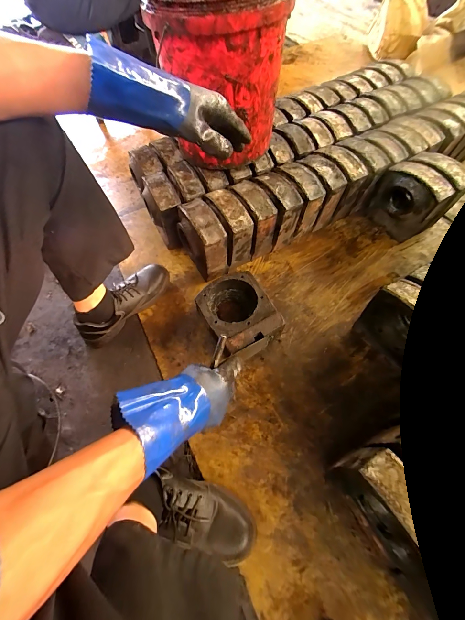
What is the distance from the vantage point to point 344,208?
0.818 meters

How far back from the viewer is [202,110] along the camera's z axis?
0.323m

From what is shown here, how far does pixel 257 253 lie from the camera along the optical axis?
77.0 cm

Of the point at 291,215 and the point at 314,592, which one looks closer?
the point at 314,592

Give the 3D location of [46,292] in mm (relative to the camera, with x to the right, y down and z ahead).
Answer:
(-550, -56, 754)

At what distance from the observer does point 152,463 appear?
1.053ft

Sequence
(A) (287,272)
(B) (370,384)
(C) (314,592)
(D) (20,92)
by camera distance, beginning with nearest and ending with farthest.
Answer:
(D) (20,92) < (C) (314,592) < (B) (370,384) < (A) (287,272)

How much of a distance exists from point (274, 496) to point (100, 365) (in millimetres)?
476

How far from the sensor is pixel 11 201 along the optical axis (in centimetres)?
34.7

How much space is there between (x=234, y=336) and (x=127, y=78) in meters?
0.475

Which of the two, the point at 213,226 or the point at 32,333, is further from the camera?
the point at 32,333

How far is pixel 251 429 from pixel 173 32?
80.8 cm

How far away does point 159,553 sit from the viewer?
1.204 feet

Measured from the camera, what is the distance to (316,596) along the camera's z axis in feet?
1.659

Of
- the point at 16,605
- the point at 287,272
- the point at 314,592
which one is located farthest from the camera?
the point at 287,272

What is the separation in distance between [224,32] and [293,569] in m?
0.960

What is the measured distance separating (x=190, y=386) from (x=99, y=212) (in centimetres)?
38.4

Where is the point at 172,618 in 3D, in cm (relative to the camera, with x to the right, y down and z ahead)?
(-6.2, 30.6, 29.7)

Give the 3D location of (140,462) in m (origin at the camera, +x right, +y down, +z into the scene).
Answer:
(-0.102, 0.165, 0.305)

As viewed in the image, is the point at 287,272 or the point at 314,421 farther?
the point at 287,272

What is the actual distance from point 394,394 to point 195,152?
2.531 ft

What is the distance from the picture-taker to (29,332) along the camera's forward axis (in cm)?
70.0

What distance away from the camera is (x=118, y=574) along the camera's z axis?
31.3cm
